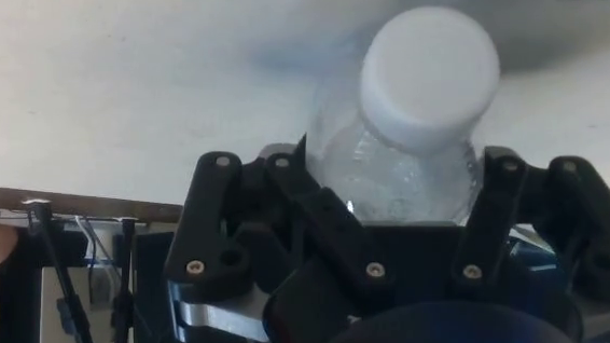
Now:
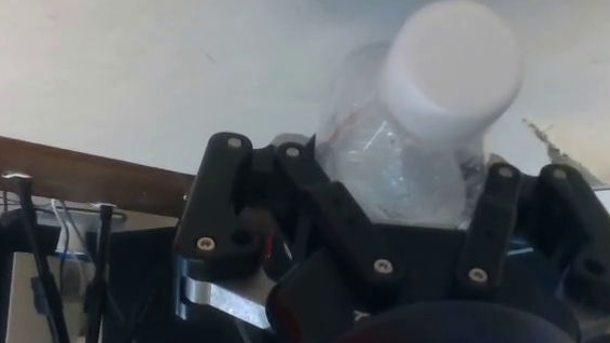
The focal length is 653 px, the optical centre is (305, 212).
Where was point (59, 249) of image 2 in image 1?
[88, 256]
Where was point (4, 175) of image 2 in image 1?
[24, 201]
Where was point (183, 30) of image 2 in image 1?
[166, 117]
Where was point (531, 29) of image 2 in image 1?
[519, 106]
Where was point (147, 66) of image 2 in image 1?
[137, 140]
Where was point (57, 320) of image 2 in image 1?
[84, 340]
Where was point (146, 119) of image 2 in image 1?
[146, 173]
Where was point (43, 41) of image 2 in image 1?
[30, 128]
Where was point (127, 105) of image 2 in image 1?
[125, 165]
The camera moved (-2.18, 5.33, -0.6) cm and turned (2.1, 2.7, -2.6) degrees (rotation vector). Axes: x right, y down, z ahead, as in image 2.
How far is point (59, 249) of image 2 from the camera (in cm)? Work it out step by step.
In image 1: (88, 256)
Lens distortion: small
Without the rotation = (88, 256) rotated by (-2.1, -2.7, 2.6) degrees = (50, 270)
Parallax in y = 270 - 249 = 21 px
Pixels from centre = 270 - 212 = 58 px
Depth = (focal length * move down - pixels from centre * move ahead) / parallax = (653 * 5.33 - 58 * (-0.6)) / 21 = (3480.49 - (-34.8)) / 21 = 3515.29 / 21 = 167.4 cm
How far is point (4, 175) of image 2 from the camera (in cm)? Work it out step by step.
In image 1: (24, 201)
Lens distortion: small
Without the rotation = (24, 201) rotated by (-2.1, -2.7, 2.6) degrees = (-13, 211)
Parallax in y = 211 - 175 = 36 px
Pixels from centre = 211 - 212 = -1 px
Depth = (focal length * move down - pixels from centre * move ahead) / parallax = (653 * 5.33 - (-1) * (-0.6)) / 36 = (3480.49 - 0.6) / 36 = 3479.89 / 36 = 96.7 cm
